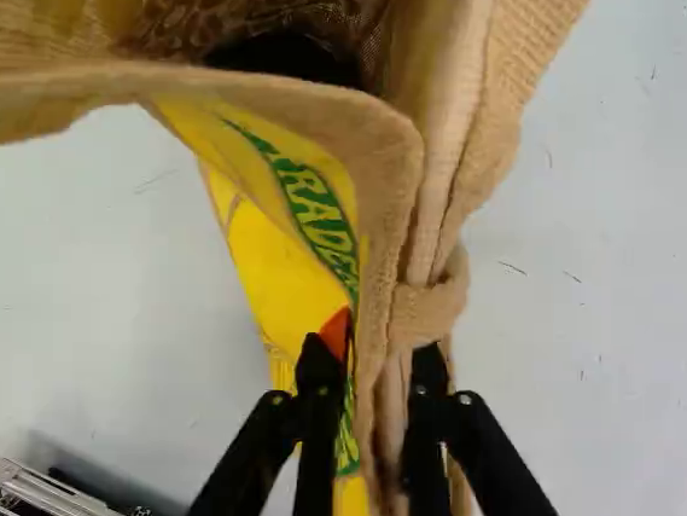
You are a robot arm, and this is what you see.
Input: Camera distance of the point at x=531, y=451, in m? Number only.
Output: 0.410
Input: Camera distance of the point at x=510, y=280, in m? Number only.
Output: 0.360
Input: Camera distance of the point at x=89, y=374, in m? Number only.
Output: 0.410
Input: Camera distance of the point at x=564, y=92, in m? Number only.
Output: 0.315
